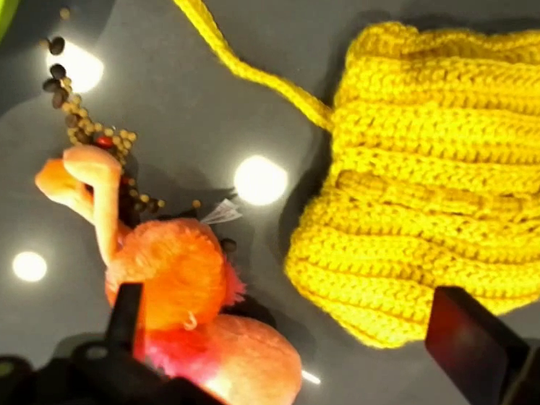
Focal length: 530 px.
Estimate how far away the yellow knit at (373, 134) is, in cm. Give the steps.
Actual size ≈ 18.8 cm
Endpoints: (350, 331), (387, 22)
Size in the image = √((387 − 350)² + (331 − 22)²) = 311 px
Depth = focal length × actual size / size in the image = 530 × 18.8 / 311 = 32.0 cm
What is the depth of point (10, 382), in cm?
10.3
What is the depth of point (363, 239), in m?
0.325
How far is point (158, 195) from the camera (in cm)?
36.7
